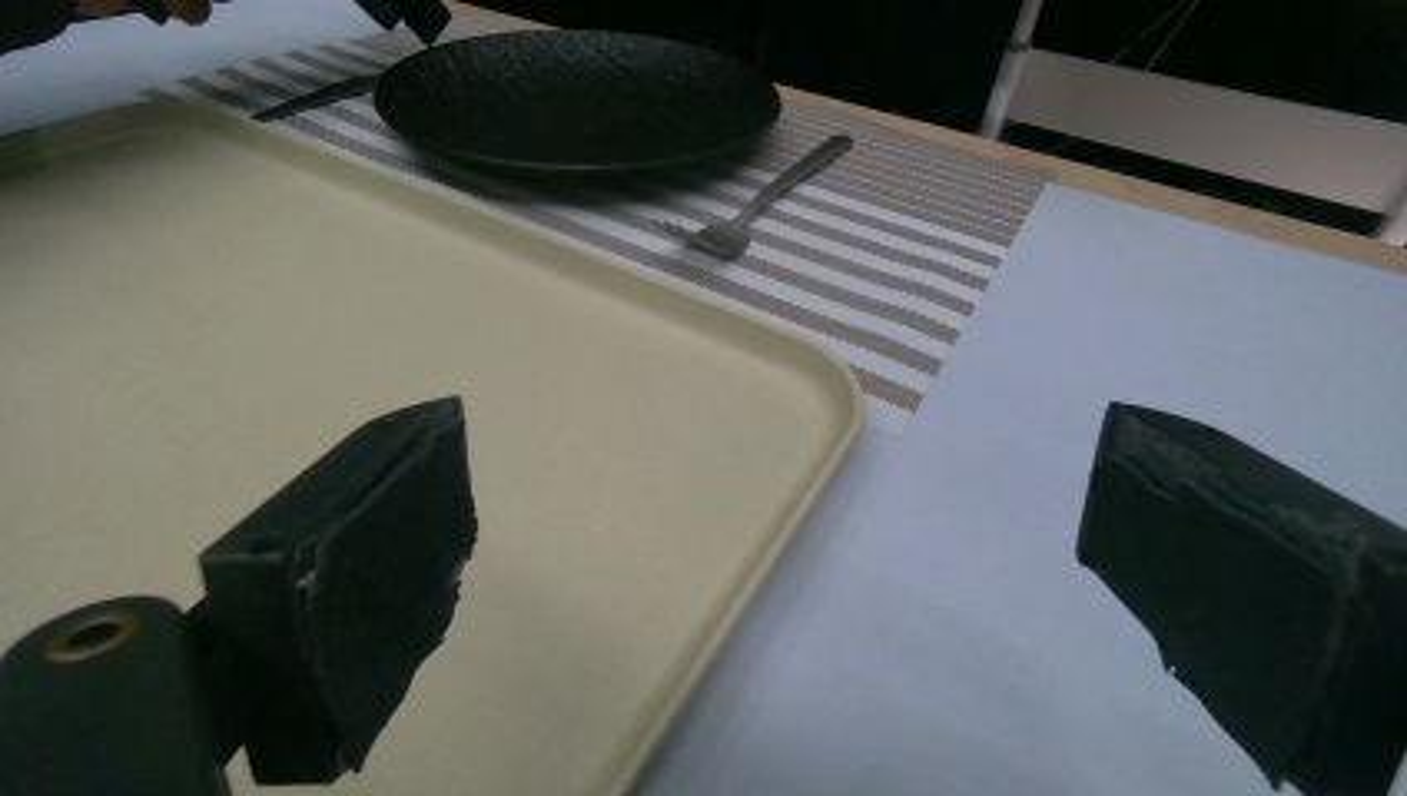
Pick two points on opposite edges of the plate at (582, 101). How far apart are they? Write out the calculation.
Physical size ≈ 20.3 cm
Edge pixels: (373, 102), (778, 102)
Size in pixels = 778 - 373 = 405 px
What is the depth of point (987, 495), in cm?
21.0
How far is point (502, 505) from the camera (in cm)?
19.3
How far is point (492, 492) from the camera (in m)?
0.196
